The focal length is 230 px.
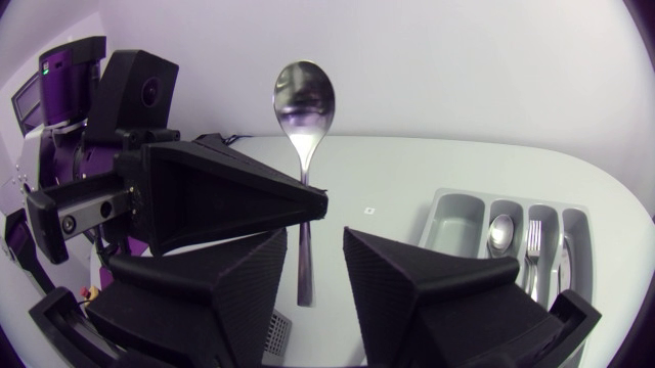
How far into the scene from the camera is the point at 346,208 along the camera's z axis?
0.456 m

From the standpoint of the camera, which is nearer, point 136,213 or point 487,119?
point 136,213

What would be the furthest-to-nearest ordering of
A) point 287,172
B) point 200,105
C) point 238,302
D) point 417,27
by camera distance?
1. point 200,105
2. point 287,172
3. point 417,27
4. point 238,302

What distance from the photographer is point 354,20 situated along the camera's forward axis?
456 mm

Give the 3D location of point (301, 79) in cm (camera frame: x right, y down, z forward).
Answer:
(-0.7, -4.1, 9.6)

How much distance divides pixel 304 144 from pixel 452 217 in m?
0.331

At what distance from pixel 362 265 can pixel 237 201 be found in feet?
0.189

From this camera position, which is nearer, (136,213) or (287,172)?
(136,213)

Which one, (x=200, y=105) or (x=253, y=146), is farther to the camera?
(x=200, y=105)

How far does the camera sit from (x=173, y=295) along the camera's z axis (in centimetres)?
3.6

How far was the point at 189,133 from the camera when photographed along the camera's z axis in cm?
138.3

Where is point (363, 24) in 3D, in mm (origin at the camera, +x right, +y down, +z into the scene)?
(105, -342, 451)

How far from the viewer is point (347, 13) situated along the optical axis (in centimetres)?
45.1

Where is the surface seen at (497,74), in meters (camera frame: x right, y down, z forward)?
(0.382, -0.209, 0.352)

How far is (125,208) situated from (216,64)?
3.012 feet

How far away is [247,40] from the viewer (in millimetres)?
650

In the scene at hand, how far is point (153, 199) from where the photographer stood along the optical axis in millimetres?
76

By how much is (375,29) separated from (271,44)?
0.327 metres

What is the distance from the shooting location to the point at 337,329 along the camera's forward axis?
0.264m

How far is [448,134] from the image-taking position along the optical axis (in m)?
0.520

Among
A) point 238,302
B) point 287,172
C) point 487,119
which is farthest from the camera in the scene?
point 287,172

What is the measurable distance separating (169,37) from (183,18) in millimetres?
209

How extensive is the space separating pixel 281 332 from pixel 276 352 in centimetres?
3.1
